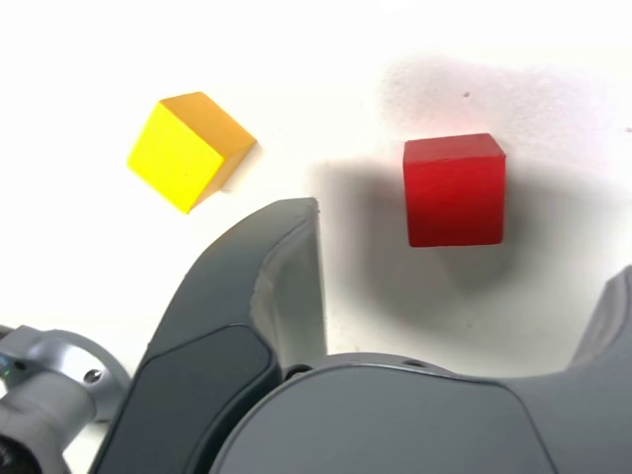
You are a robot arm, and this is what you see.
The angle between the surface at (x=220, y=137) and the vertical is 1°.
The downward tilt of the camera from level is 60°.
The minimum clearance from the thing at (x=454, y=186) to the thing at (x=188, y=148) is 7.8 cm.
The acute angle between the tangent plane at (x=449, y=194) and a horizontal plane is 1°.
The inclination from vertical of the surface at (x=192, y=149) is 89°.
